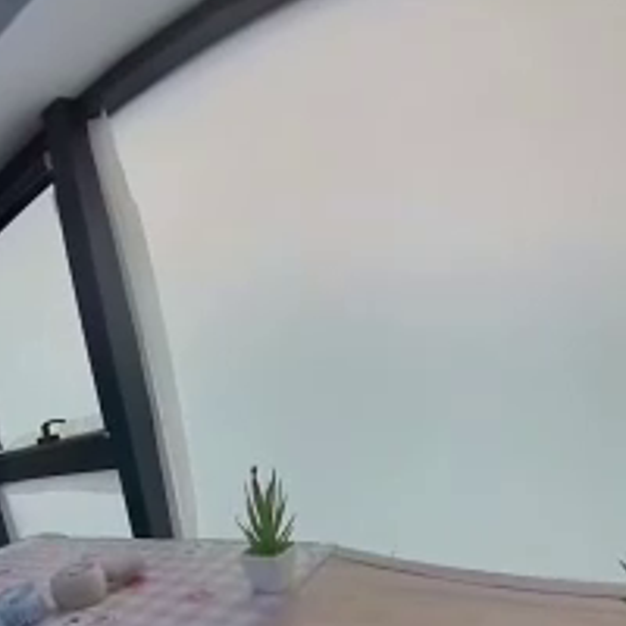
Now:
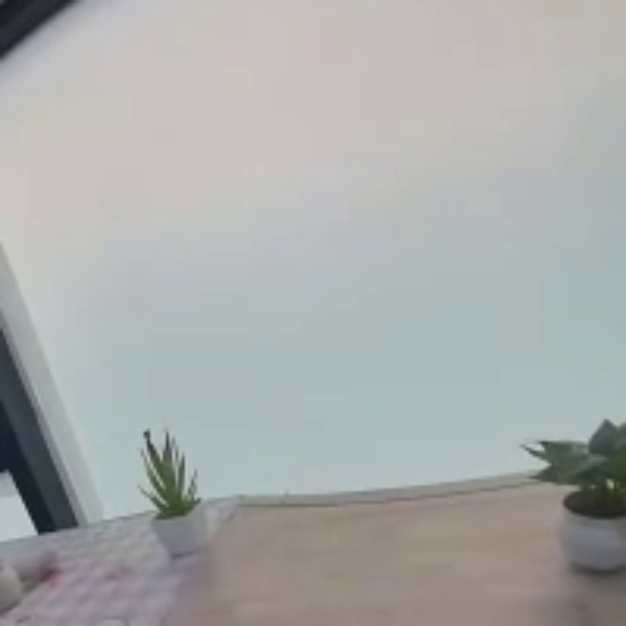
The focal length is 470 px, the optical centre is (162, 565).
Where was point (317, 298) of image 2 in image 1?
[451, 359]
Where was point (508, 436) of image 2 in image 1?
[612, 549]
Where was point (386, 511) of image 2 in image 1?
[474, 595]
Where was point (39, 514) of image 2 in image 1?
[137, 518]
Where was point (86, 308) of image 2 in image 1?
[220, 328]
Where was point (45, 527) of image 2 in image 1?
[141, 532]
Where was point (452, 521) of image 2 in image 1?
[537, 620]
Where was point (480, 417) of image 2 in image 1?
[595, 512]
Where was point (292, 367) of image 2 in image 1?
[413, 424]
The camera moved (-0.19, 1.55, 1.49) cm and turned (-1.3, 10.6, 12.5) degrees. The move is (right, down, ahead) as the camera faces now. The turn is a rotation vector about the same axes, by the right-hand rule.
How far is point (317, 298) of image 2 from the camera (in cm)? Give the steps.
Match in image 1: (451, 359)
Lens distortion: too large to triangulate
Estimated depth ≈ 73.2 cm
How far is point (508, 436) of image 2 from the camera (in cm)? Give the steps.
Match in image 1: (612, 549)
Lens distortion: too large to triangulate
Estimated depth ≈ 69.4 cm
